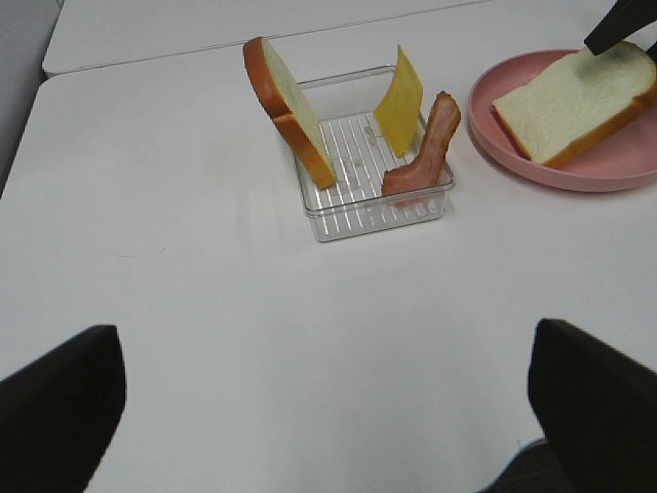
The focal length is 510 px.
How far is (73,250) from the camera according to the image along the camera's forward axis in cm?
48.0

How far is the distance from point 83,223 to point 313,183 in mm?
230

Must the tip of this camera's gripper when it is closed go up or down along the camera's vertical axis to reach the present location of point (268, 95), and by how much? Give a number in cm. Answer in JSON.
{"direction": "up", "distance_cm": 13.8}

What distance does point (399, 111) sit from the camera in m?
0.521

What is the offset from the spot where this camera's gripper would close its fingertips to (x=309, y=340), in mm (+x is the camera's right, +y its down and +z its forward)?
(-13, 60, 279)

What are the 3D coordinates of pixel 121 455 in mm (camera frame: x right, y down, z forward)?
(-142, 161, 355)

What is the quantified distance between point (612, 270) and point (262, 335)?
0.955 feet

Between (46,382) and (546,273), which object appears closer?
(46,382)

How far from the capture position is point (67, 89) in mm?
656

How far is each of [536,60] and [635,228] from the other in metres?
0.232

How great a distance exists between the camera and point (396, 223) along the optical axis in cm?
46.4

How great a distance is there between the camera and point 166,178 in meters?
0.535

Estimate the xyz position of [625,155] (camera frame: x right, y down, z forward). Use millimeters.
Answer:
(290, -66, 495)

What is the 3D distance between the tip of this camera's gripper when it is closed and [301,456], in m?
0.257

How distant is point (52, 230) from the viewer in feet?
1.637

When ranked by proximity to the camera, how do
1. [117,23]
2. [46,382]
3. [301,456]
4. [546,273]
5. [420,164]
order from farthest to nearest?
1. [117,23]
2. [420,164]
3. [546,273]
4. [301,456]
5. [46,382]

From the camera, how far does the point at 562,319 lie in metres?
0.395

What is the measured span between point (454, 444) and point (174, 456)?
0.191 metres

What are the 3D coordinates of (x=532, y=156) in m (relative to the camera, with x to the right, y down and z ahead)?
(0.195, -0.063, 0.482)

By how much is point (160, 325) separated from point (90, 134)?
0.290m

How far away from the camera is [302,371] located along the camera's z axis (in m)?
0.384

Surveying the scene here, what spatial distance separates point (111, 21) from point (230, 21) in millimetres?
186

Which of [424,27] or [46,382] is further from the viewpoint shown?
[424,27]

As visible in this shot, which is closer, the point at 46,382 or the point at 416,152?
the point at 46,382

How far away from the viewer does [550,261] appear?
0.430 meters

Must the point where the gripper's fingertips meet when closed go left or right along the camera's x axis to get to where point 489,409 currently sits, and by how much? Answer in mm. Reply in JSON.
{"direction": "right", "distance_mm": 113}

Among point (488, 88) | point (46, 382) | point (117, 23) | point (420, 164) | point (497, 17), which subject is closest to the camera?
point (46, 382)
